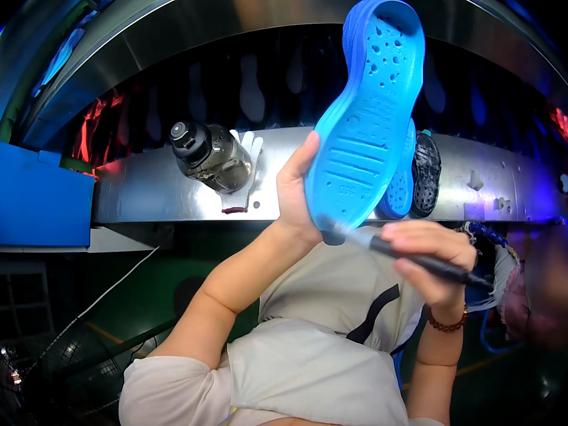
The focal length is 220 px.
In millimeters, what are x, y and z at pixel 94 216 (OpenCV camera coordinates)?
(-758, 2, 631)

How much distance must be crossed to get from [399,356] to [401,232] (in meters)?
0.60

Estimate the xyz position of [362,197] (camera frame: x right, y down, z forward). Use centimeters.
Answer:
(8.2, -1.7, 22.1)

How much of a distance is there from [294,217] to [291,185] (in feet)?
0.10

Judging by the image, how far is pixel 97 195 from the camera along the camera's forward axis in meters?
0.63

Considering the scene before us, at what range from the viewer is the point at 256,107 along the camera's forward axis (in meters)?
0.58

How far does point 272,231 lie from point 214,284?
0.416 feet

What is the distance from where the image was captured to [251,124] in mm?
607

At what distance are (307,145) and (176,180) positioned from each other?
51.5cm

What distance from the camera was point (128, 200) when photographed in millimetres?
599

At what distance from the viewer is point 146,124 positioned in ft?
2.15

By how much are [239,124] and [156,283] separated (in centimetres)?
123.3

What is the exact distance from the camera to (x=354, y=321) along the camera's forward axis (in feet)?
1.08

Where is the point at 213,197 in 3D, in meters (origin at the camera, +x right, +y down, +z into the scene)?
(-0.184, -0.040, 0.550)

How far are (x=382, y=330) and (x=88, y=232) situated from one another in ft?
3.19

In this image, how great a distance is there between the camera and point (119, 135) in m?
0.69

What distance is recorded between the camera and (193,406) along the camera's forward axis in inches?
4.38

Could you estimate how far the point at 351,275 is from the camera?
0.37m
